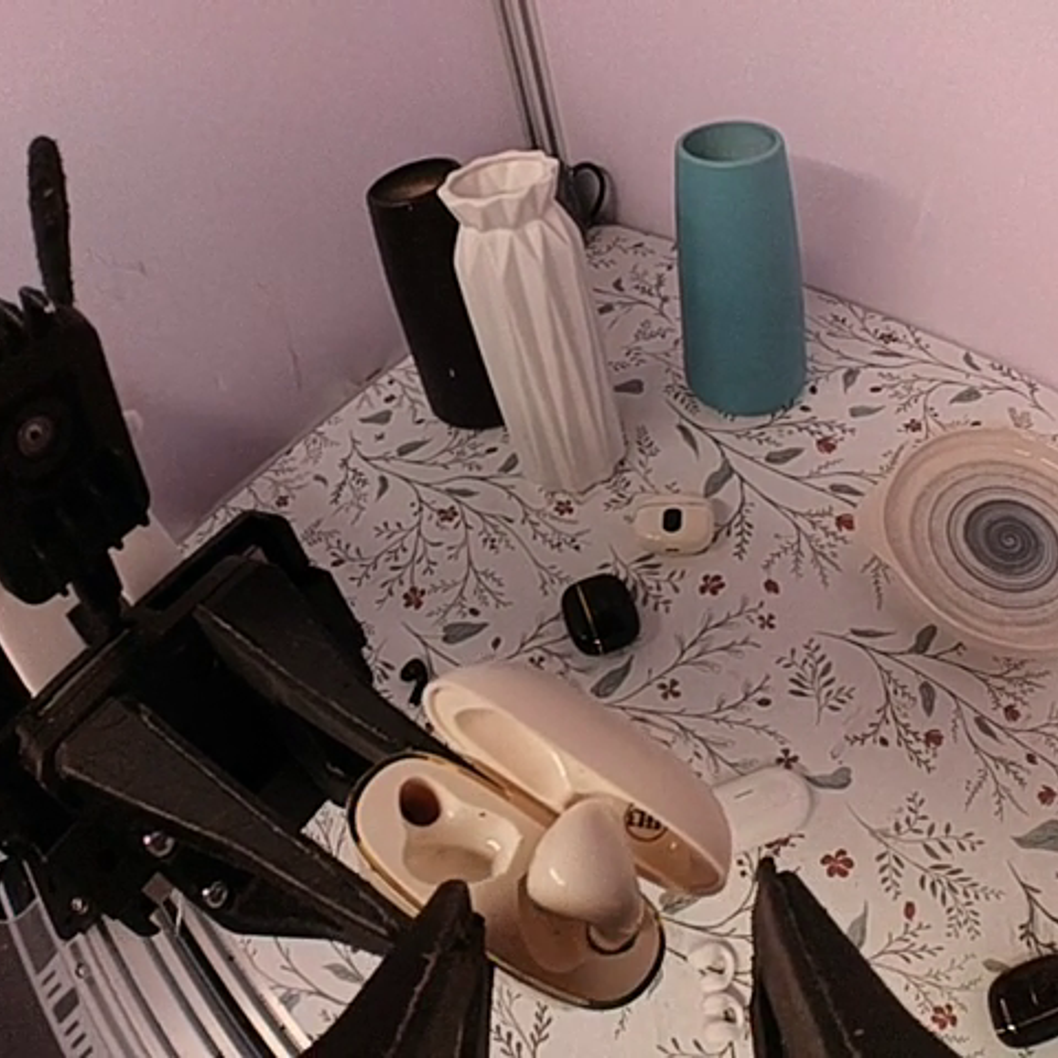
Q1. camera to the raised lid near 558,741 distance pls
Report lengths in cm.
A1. 9.9

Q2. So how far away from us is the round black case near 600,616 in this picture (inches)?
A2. 18.1

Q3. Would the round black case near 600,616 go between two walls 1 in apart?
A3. Nope

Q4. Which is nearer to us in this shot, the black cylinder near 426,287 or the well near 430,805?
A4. well

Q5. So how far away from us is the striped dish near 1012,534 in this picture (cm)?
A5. 45.9

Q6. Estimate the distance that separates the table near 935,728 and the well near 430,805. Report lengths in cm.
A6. 37.2

